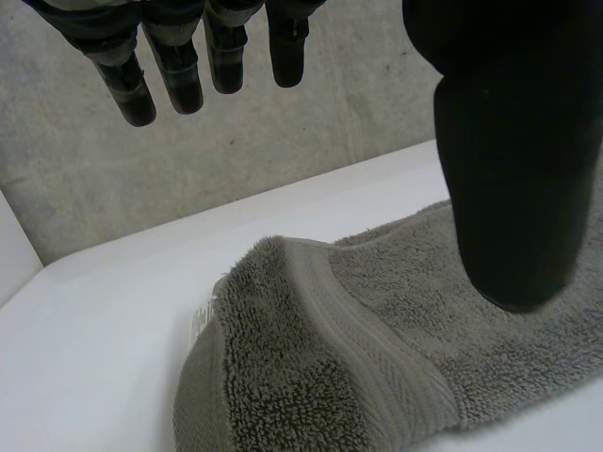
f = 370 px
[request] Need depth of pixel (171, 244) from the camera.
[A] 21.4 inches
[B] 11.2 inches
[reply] A
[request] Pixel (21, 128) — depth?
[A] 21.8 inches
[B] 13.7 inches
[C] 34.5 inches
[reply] A
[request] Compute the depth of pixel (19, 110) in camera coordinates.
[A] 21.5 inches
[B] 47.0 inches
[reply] A
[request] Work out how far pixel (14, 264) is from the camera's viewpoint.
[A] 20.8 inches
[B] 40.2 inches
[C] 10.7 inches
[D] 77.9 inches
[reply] A
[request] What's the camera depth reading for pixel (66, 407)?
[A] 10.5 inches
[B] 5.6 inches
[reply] A
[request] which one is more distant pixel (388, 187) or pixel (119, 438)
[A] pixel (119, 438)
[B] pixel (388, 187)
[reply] B
